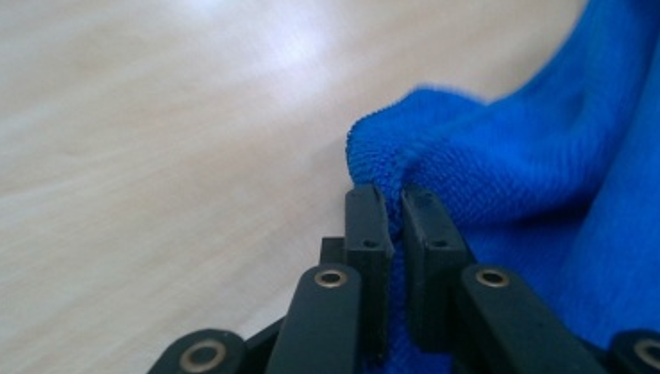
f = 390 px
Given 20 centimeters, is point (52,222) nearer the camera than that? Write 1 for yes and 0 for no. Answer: 1
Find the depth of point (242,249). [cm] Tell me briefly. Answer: 13.0 centimeters, roughly.
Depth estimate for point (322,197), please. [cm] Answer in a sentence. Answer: That's 14.0 centimeters.
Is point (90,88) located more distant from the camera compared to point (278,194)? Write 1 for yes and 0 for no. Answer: 1
